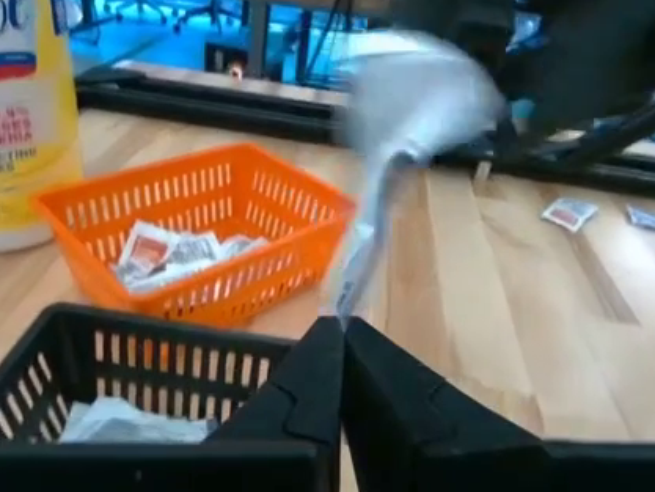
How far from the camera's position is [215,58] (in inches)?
91.43

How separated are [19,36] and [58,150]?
0.069m

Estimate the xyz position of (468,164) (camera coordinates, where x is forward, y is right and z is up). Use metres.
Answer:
(0.522, 0.141, 0.082)

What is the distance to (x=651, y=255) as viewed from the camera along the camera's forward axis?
42.8 centimetres

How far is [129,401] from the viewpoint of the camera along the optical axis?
217 mm

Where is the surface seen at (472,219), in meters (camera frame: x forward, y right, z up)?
(0.439, 0.121, 0.022)

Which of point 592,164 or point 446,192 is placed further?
point 592,164

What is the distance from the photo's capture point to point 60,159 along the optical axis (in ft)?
1.011

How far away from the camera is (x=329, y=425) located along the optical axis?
0.204ft

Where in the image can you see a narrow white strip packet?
[374, 187]

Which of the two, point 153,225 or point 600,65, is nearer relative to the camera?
point 600,65

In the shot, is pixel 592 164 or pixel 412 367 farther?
pixel 592 164

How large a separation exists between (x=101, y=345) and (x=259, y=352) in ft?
0.226

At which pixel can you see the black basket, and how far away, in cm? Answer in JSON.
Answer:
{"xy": [104, 378], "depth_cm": 21.2}

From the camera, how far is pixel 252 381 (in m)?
0.210

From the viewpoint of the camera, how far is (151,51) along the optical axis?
342.8 centimetres

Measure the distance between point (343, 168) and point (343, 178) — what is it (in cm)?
2.0

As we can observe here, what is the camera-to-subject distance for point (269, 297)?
0.959 ft

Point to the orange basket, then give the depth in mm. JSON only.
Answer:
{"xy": [201, 225], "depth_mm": 355}

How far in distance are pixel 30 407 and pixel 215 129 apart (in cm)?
39.1
